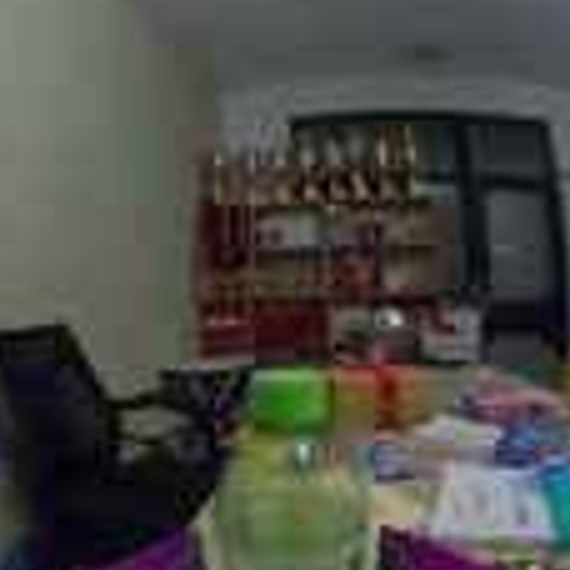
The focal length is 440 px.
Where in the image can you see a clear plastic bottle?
(292, 567)

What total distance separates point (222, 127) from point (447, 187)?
1885mm

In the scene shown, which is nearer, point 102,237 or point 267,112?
point 102,237

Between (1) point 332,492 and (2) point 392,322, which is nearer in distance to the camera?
(1) point 332,492

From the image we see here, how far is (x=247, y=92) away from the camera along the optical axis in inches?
137.36

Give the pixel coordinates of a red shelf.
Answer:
[317, 247]

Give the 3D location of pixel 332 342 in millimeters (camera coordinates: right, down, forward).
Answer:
(326, 390, 2979)

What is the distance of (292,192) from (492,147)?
1.719m

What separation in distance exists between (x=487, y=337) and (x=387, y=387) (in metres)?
2.807

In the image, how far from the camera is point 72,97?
1692 millimetres

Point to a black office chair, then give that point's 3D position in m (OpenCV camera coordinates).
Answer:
(87, 432), at (-0.627, 0.439, 1.216)

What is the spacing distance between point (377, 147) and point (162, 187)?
157.1 cm

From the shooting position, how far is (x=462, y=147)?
3.264m

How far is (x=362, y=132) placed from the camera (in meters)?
3.365

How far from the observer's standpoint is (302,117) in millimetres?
3410

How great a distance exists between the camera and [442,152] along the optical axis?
129.36 inches

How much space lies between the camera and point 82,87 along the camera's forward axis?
1762 millimetres

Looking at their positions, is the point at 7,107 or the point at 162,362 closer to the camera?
the point at 7,107

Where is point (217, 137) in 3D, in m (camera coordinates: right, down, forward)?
(-0.559, -1.250, 3.488)

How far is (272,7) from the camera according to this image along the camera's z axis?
93.53 inches
